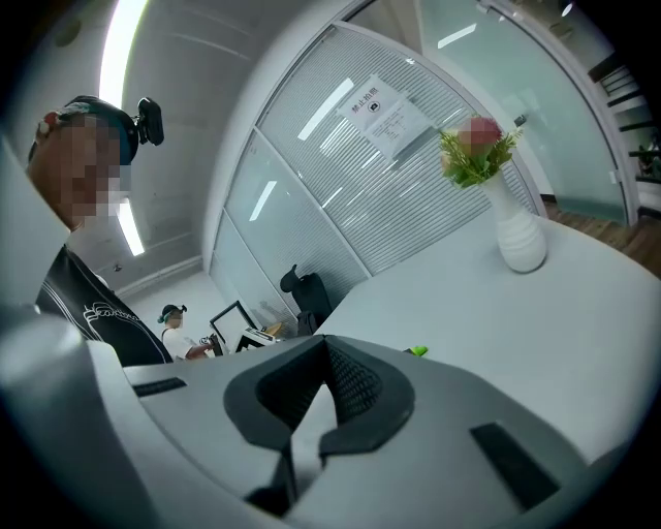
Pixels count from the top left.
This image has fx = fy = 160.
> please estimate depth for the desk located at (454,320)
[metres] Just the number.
0.268
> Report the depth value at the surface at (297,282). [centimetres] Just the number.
122.0
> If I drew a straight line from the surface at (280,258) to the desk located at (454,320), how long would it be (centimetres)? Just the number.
148.8
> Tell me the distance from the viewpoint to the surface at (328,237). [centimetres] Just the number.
115.4
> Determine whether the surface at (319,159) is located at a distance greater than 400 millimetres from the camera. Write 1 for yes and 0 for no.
1
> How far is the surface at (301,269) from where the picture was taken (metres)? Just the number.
1.430
